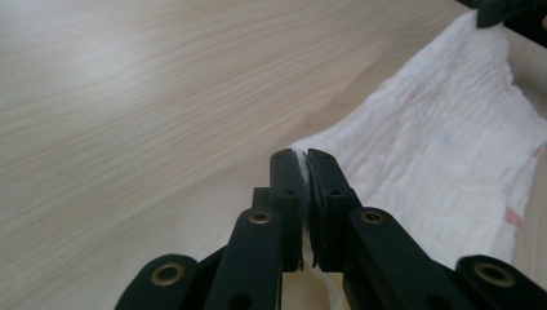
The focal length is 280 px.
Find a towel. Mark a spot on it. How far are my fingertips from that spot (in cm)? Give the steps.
Where the fingertips would meet: at (297, 173), depth ≈ 11.4 cm
Towel: at (435, 146), depth ≈ 21.7 cm
Forward = object depth - fingertip depth = 21.7 - 11.4 = 10.3 cm
Right of the fingertips ≈ 11.6 cm
Down from the fingertips ≈ -1.4 cm
Total distance = sqrt(forward^2 + right^2 + down^2) = sqrt(10.3^2 + 11.6^2 + (-1.4)^2) = 15.6 cm
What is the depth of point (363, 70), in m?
0.268
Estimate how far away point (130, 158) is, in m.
0.158
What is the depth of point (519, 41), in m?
0.413
